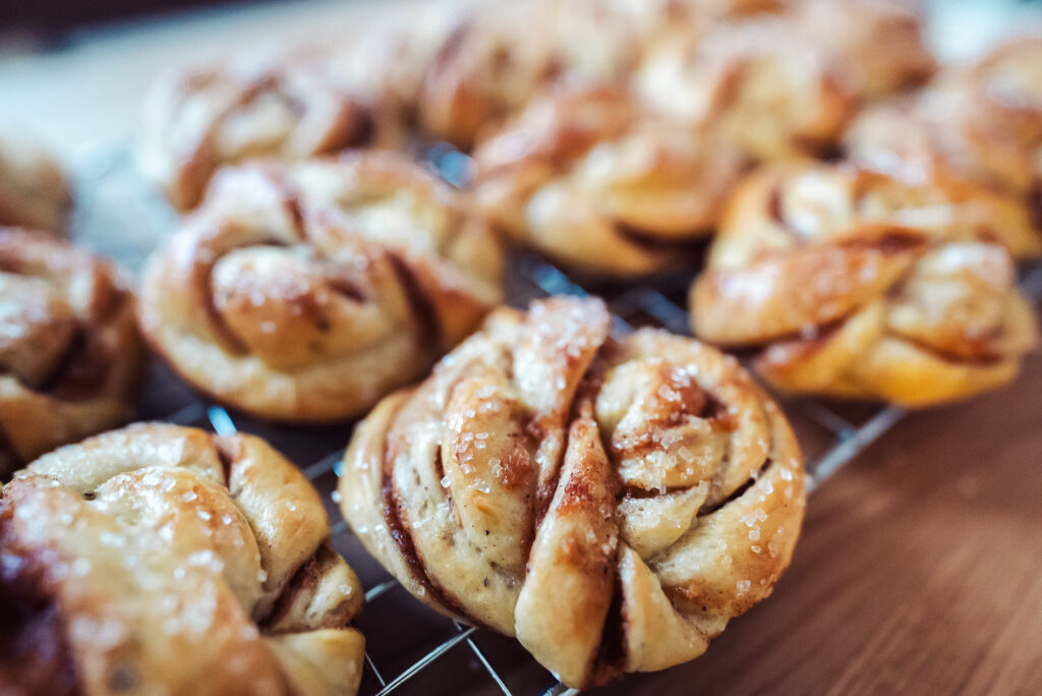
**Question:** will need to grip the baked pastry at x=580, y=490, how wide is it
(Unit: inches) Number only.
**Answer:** 3.8

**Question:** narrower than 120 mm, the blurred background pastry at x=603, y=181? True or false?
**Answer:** True.

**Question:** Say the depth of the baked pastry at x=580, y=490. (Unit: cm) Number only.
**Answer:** 17.6

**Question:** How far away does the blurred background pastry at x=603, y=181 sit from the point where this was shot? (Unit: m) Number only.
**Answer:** 0.273

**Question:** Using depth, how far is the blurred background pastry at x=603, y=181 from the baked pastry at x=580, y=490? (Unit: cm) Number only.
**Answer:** 12.7

